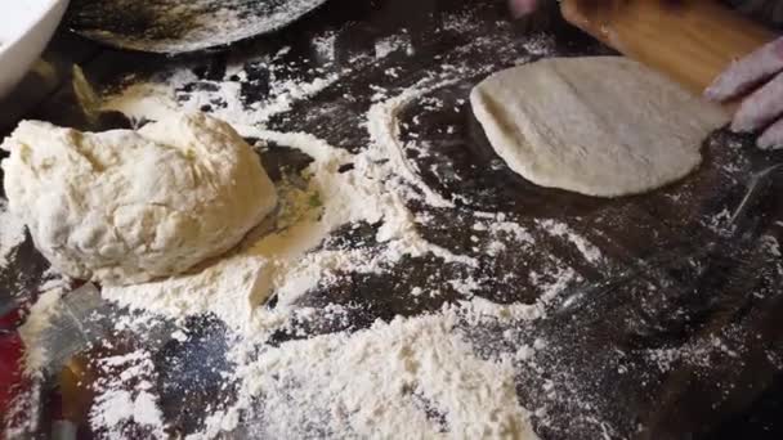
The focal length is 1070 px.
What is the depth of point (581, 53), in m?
0.889
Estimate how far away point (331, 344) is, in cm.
68.1
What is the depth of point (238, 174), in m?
0.713
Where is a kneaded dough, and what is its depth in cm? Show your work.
Pixel: (594, 124)
Opposite edges: (473, 111), (723, 124)
Span in pixels = sqrt((723 - 473)^2 + (124 - 111)^2) = 250 px
True span: about 19.0 cm
Distance = focal length * true span / span in pixels = 1070 * 19.0 / 250 = 81.3 cm
